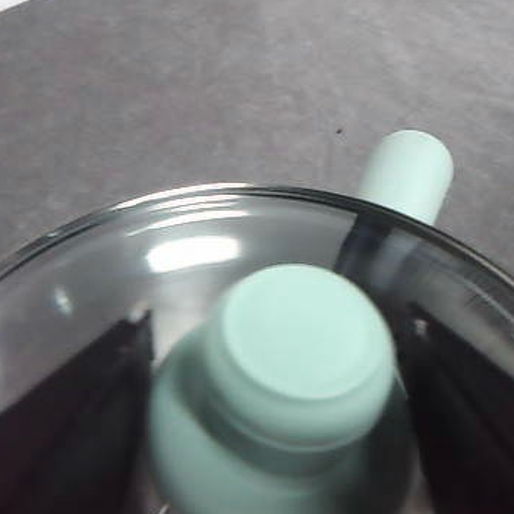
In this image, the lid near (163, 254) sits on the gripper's left.
